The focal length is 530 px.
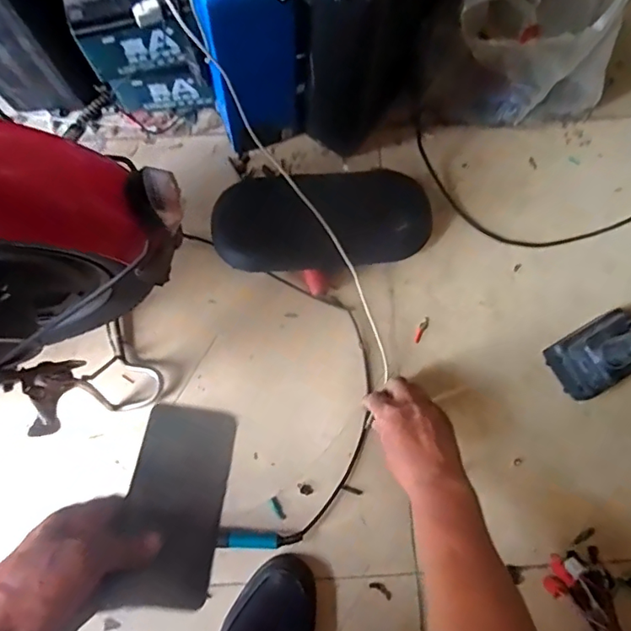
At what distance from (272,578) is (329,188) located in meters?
0.486

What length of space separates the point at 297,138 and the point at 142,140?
0.223 meters

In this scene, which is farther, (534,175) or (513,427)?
(534,175)

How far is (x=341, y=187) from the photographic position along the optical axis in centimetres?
70.5

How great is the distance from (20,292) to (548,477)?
2.040ft

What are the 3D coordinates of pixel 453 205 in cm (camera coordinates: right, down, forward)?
(19.2, -15.3, 73.4)

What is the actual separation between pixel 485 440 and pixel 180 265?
0.463 meters

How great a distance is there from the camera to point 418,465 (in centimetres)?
53.6

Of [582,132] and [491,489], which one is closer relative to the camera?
[491,489]

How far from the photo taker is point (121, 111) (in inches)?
30.06

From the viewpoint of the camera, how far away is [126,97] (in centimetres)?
74.1

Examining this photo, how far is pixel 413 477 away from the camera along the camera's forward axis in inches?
20.98

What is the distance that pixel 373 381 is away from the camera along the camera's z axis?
0.679 metres

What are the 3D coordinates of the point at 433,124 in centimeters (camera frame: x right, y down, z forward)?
(16.7, -27.1, 74.8)

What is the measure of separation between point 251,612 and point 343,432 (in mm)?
227

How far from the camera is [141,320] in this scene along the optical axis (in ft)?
2.319

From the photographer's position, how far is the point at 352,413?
0.672m

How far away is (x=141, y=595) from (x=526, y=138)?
721 millimetres

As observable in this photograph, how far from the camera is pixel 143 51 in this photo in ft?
2.080

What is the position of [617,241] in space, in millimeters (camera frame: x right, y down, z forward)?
(411, -100, 715)
